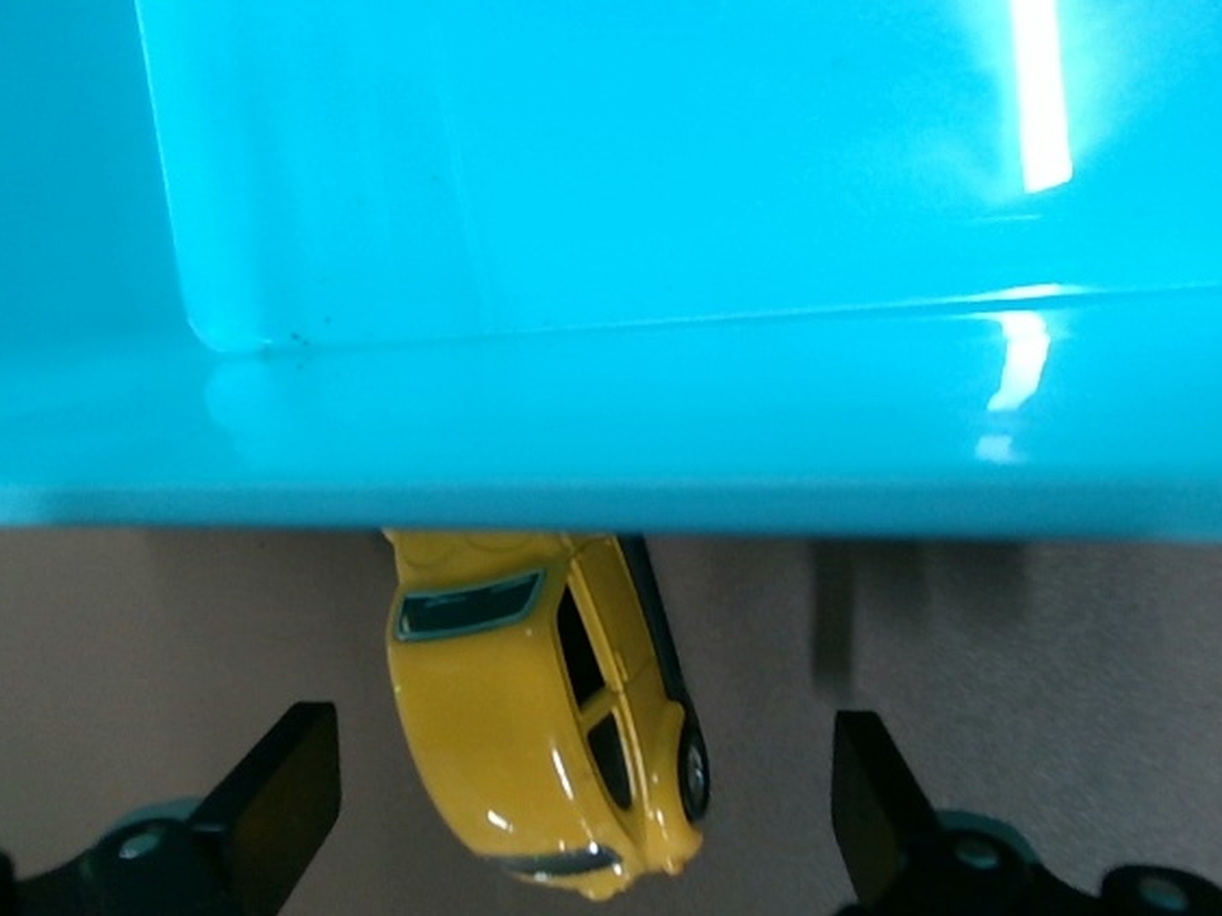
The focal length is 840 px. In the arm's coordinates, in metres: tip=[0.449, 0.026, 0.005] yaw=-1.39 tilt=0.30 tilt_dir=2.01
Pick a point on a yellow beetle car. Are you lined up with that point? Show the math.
Yellow beetle car: pixel (543, 706)
Spot straight below the gripper: (587, 757)
Error right in the picture ~ 0.000 m
Error up in the picture ~ 0.020 m
Picture right, in the arm's axes = (cos(yaw), sin(yaw)) = (cos(-1.39), sin(-1.39)) = (0.180, -0.984)
Picture up, in the arm's axes = (-sin(yaw), cos(yaw)) = (0.984, 0.180)
Move = error right * picture right + error up * picture up = 0.000 * (0.180, -0.984) + 0.020 * (0.984, 0.180) = (0.020, 0.004) m
New position = tip + move = (0.449, 0.026) + (0.020, 0.004) = (0.469, 0.030) m
Distance to move = sqrt(0.020**2 + 0.004**2) = 0.02040 m
Lined up (within 0.02 m)? 0.02040 >= 0.02, so no
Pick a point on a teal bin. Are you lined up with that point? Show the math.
Teal bin: pixel (873, 222)
Spot straight below the gripper: (587, 757)
Error right in the picture ~ 0.051 m
Error up in the picture ~ 0.100 m
Picture right, in the arm's axes = (cos(yaw), sin(yaw)) = (cos(-1.39), sin(-1.39)) = (0.180, -0.984)
Picture up, in the arm's axes = (-sin(yaw), cos(yaw)) = (0.984, 0.180)
Move = error right * picture right + error up * picture up = 0.051 * (0.180, -0.984) + 0.100 * (0.984, 0.180) = (0.108, -0.032) m
New position = tip + move = (0.449, 0.026) + (0.108, -0.032) = (0.557, -0.006) m
Distance to move = sqrt(0.108**2 + (-0.032)**2) = 0.113 m
Lined up (within 0.02 m)? 0.113 >= 0.02, so no
